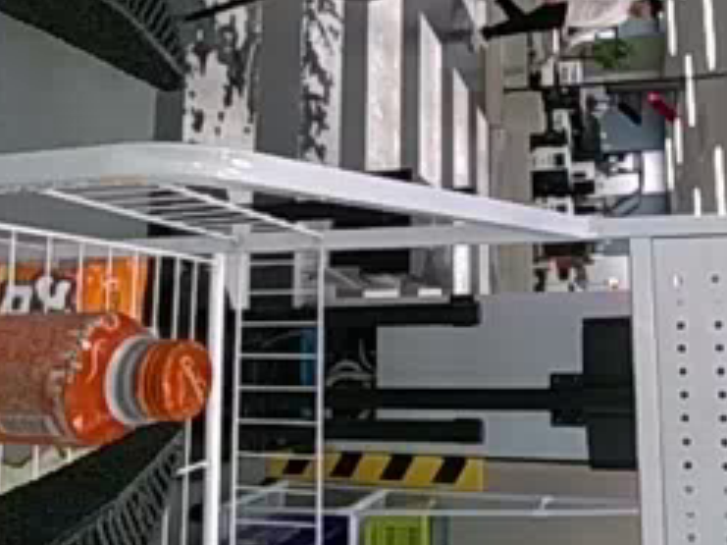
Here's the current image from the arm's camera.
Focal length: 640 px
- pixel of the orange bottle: (39, 378)
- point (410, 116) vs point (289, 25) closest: point (289, 25)
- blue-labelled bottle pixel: not in frame
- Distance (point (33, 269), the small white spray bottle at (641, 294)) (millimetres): small white spray bottle not visible
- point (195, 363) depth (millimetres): 317
